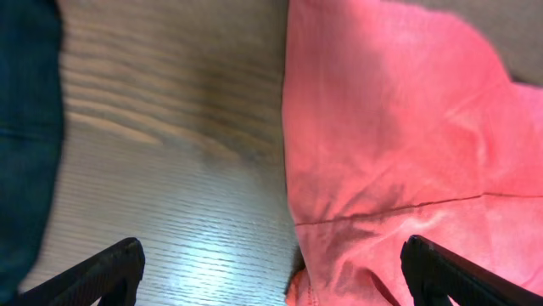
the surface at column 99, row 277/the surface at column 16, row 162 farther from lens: the surface at column 16, row 162
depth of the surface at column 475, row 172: 233 mm
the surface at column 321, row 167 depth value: 221 mm
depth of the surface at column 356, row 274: 222 mm
